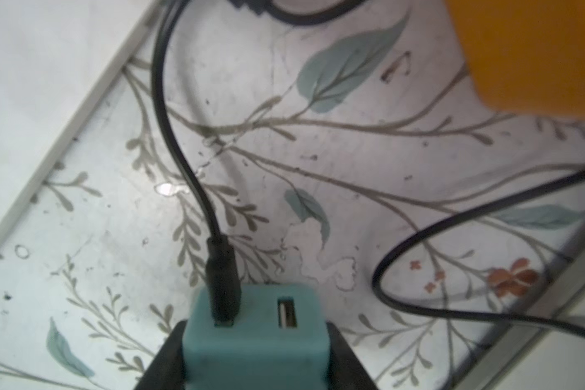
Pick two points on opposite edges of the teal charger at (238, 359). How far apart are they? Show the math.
Physical span ~ 3.9 cm
Edge pixels: (183, 359), (329, 359)
Apparent span = 329 - 183 = 146 px
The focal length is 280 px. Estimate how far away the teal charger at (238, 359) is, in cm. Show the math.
Distance from the camera = focal length * physical span / apparent span = 280 * 3.9 / 146 = 7.5 cm
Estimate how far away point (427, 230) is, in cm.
8.9
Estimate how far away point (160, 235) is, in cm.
9.1
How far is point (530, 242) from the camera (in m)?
0.090
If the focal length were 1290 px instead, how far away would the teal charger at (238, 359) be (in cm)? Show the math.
Distance from the camera = focal length * physical span / apparent span = 1290 * 3.9 / 146 = 34.5 cm
